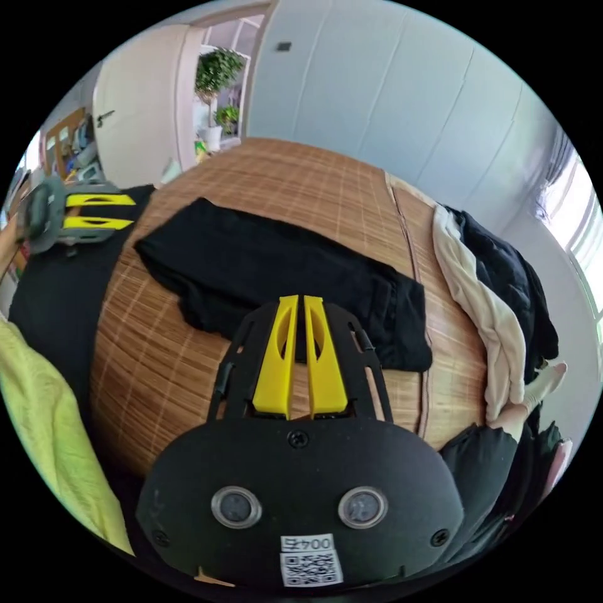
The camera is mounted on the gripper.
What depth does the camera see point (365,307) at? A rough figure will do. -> The depth is 26 centimetres.
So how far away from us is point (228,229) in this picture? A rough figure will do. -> Point (228,229) sits about 30 centimetres away.
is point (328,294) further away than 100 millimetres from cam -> yep
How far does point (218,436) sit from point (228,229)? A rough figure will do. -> That's roughly 34 centimetres.
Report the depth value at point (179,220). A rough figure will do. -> About 29 centimetres.
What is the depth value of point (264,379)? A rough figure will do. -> About 7 centimetres from the camera.
